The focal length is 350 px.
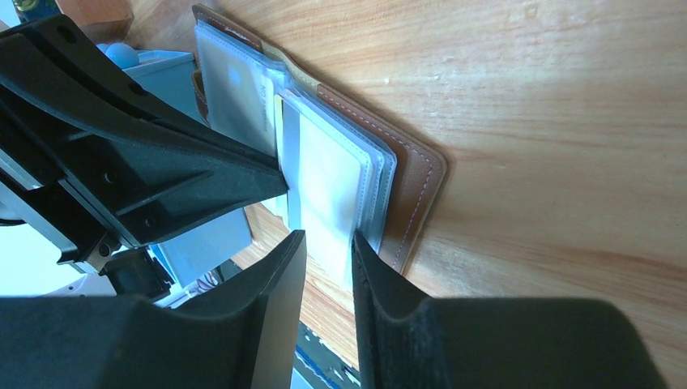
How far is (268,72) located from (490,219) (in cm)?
10.4

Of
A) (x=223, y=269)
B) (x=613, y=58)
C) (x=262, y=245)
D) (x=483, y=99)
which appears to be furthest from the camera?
(x=223, y=269)

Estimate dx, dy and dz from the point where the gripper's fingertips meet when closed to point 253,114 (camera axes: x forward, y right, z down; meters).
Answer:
(0.021, -0.036, -0.058)

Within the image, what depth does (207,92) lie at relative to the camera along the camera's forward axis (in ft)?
0.651

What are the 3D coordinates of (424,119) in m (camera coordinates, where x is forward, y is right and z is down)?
(0.108, 0.026, -0.023)

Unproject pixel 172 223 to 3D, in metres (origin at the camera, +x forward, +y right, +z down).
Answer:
(0.179, -0.087, 0.016)

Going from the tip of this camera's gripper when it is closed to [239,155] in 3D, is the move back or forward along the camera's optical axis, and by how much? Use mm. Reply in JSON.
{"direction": "forward", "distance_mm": 18}

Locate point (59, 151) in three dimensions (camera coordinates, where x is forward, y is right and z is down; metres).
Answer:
(0.141, -0.115, -0.017)

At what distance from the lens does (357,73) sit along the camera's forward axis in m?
0.121

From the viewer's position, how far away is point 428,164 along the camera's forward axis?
11.1 centimetres

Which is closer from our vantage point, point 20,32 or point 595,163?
point 595,163

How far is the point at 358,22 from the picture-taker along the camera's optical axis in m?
0.111

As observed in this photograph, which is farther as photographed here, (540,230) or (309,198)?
(309,198)

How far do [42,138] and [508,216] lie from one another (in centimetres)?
17.1

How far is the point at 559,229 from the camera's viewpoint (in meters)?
0.089

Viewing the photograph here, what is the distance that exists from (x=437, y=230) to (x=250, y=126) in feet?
0.353

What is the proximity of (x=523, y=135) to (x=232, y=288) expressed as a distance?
0.081 m

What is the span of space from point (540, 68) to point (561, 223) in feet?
0.128

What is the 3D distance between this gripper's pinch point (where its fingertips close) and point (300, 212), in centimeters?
3.5

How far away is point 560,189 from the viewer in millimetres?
85

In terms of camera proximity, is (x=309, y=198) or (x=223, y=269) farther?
(x=223, y=269)

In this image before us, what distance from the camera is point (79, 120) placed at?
13.4cm

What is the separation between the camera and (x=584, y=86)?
0.235 ft

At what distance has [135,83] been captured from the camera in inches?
6.48

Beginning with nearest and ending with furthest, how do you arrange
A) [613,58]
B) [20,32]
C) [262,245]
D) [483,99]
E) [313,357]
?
1. [613,58]
2. [483,99]
3. [20,32]
4. [262,245]
5. [313,357]

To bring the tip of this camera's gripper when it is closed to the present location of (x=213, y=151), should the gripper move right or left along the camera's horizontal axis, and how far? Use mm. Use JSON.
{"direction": "left", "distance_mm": 53}

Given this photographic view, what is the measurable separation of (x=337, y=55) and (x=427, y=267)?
88mm
